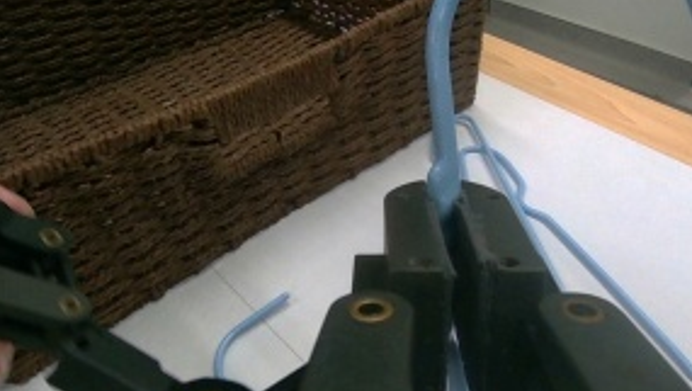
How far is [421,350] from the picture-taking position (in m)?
0.077

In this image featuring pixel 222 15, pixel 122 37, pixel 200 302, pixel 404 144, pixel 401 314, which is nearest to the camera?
pixel 401 314

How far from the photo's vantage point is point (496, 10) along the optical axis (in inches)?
72.20

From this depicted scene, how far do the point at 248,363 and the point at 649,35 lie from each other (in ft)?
5.602

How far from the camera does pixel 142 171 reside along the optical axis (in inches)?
10.55

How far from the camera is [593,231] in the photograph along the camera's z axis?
33.0 centimetres

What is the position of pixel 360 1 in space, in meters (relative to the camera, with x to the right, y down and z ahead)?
(0.014, -0.180, 0.491)

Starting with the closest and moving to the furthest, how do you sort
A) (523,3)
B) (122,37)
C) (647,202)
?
(647,202) < (122,37) < (523,3)

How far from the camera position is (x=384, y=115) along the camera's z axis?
0.378 m

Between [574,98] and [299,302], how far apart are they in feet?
1.063

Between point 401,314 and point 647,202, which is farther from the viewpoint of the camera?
point 647,202

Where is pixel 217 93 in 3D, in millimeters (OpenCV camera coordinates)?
(-64, -51, 272)

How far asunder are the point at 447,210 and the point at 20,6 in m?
0.441

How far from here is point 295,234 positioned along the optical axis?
0.350 meters

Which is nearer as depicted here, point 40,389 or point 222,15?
point 40,389

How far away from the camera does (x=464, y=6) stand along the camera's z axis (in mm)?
362

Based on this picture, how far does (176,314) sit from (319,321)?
0.083m

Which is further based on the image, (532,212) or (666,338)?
(532,212)

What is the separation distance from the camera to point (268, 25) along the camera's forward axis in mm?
558

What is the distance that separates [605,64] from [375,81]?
150.6 cm

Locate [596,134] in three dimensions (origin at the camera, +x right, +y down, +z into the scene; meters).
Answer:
(0.197, -0.048, 0.399)

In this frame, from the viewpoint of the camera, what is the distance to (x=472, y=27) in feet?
1.257

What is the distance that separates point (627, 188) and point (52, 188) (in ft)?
1.133
